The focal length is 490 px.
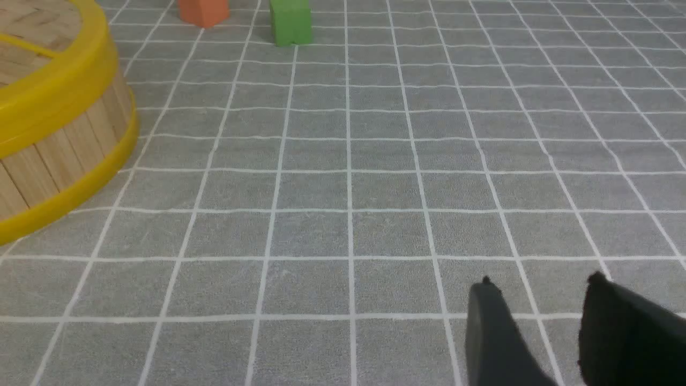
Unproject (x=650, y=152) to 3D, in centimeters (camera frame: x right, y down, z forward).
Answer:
(22.1, -3.7, 36.3)

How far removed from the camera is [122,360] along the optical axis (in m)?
0.23

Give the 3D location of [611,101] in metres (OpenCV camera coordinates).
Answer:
(0.219, -0.085, 0.414)

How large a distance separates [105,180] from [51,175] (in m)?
0.04

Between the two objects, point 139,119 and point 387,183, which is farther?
point 139,119

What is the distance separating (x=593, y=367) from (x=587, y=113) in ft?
1.12

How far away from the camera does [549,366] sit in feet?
0.77

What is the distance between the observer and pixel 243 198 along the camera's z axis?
1.041ft

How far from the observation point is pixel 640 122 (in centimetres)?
39.1

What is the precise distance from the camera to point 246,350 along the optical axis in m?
0.24

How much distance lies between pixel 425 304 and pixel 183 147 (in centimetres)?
21.2

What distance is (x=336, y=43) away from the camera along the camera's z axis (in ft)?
1.59

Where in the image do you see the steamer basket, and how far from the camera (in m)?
[65, 155], 0.289 m

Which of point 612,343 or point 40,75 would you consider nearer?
point 612,343

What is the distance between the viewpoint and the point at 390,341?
0.24 meters

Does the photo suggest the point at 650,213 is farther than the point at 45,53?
Yes

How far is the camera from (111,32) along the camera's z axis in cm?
49.6

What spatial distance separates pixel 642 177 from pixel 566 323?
0.494ft
